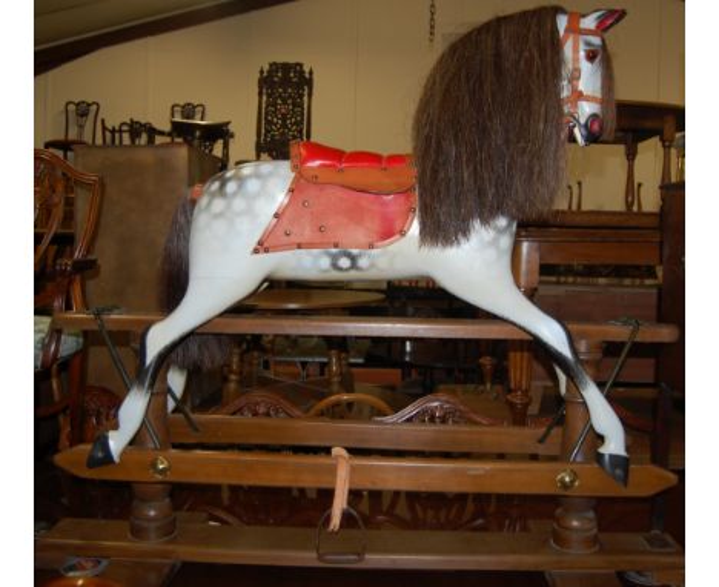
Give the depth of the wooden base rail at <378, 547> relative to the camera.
The camera is 1.76m from the wooden base rail at <378, 547>.
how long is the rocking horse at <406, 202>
About 1.11m.
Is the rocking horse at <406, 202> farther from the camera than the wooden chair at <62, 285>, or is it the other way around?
That's the wooden chair.
